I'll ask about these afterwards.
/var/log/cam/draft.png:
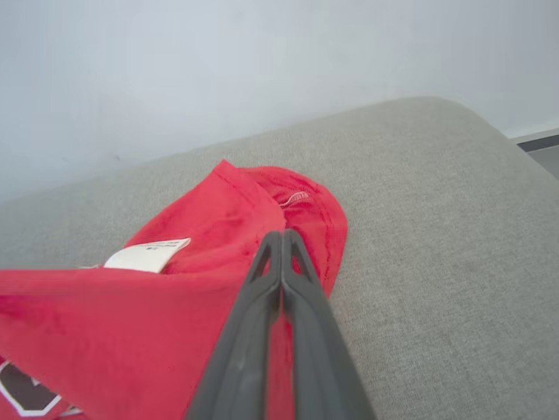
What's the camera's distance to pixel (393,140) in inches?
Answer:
11.7 inches.
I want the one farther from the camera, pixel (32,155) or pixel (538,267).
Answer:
Pixel (32,155).
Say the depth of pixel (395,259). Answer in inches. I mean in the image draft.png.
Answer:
7.7 inches.
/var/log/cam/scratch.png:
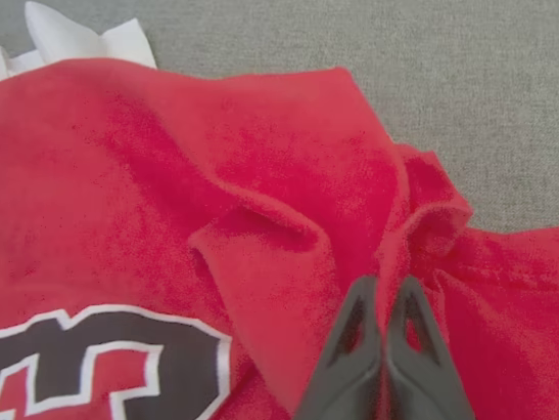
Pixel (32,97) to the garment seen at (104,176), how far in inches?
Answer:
2.0 inches.
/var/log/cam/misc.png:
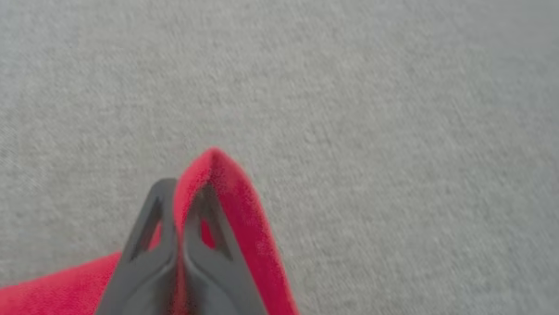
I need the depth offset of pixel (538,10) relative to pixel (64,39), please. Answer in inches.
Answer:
3.4 inches.
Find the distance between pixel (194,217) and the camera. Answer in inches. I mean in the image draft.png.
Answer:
9.9 inches.
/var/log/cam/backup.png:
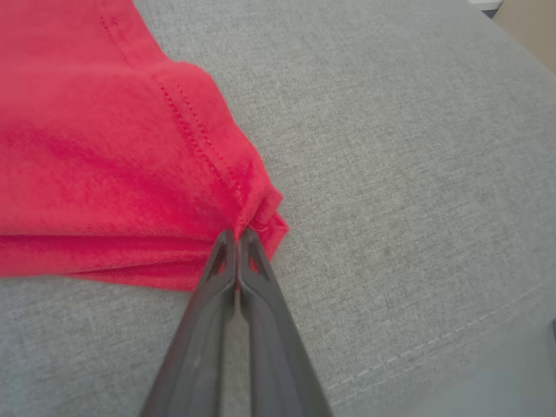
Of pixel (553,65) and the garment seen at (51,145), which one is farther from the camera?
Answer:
Pixel (553,65).
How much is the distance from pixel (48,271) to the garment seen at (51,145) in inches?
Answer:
1.8 inches.
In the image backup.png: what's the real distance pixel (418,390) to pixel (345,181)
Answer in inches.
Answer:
3.3 inches.
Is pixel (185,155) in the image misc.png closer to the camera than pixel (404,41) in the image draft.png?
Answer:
Yes.
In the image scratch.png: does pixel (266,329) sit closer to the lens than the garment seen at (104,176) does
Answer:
Yes.
